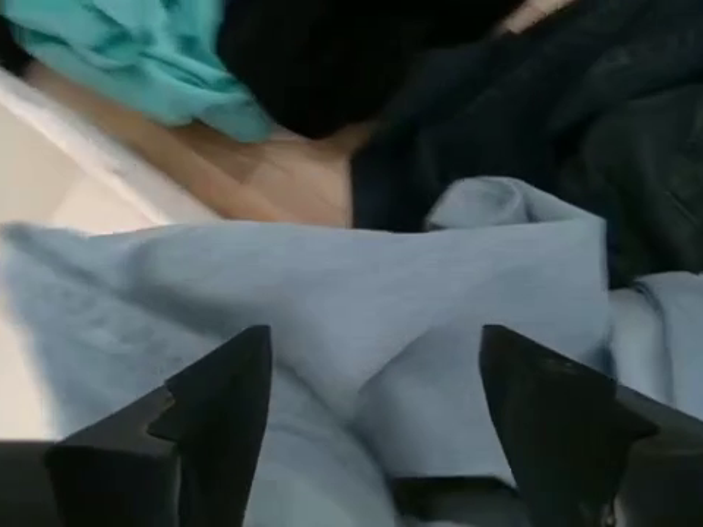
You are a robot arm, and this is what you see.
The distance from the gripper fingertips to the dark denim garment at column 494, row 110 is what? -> 286 mm away.
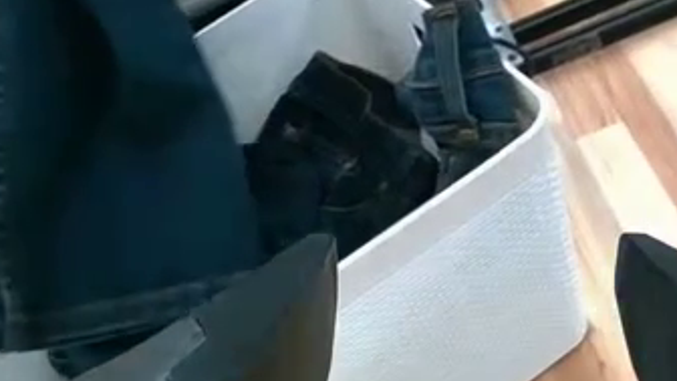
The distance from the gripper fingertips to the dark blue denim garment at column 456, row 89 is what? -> 224 mm away.
